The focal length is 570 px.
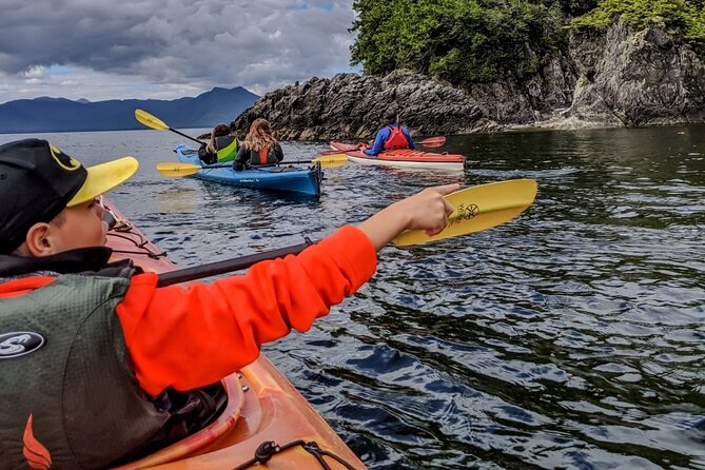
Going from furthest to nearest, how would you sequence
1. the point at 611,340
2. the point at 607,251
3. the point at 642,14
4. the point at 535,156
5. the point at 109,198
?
the point at 642,14
the point at 535,156
the point at 109,198
the point at 607,251
the point at 611,340

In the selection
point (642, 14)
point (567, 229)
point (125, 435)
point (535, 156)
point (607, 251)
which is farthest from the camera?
point (642, 14)

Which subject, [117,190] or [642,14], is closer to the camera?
[117,190]

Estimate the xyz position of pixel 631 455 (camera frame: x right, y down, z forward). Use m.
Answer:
(1.49, 1.18, 3.06)

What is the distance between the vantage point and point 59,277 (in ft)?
5.45

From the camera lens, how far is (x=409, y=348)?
4.57 m

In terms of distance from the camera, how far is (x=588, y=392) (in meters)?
3.75

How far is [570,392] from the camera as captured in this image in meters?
3.77

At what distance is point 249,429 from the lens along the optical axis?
2480 mm

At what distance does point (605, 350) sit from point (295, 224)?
20.1ft

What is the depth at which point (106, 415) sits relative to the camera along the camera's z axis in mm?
1698

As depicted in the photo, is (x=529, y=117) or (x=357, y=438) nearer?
(x=357, y=438)

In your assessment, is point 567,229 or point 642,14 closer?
point 567,229

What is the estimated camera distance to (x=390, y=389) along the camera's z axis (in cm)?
395

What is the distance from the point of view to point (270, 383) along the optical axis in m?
2.96

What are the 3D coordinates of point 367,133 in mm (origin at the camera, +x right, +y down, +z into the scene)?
(966, -6656, 37625)

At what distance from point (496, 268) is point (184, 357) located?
16.9ft

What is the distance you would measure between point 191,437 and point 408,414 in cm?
171

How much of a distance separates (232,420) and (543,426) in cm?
193

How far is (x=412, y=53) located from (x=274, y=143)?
102 ft

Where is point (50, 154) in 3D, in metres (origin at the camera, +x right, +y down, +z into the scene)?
(-0.93, -0.25, 1.78)

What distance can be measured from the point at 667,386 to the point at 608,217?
525cm

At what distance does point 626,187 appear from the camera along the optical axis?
11195mm
